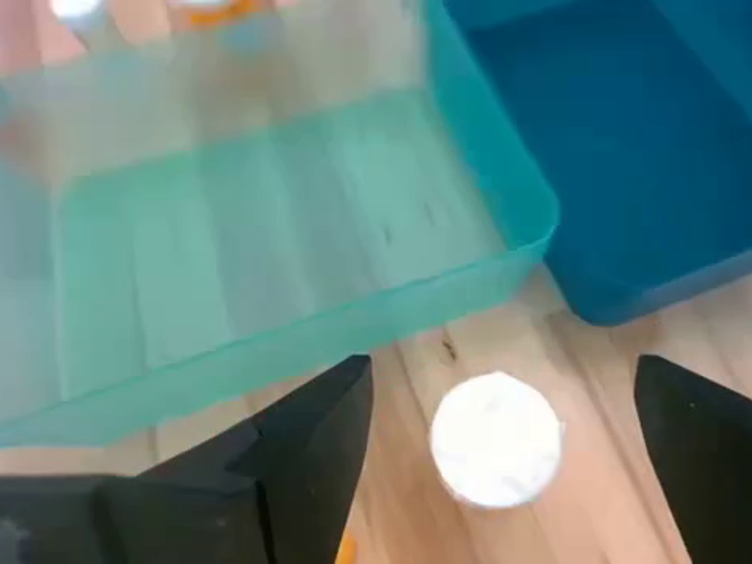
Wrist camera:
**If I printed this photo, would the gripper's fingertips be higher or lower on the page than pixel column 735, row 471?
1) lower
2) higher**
2

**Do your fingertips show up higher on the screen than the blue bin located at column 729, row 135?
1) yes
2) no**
2

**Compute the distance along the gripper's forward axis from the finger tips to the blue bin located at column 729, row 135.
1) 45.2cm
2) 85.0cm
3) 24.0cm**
3

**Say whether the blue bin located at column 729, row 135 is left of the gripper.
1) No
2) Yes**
1

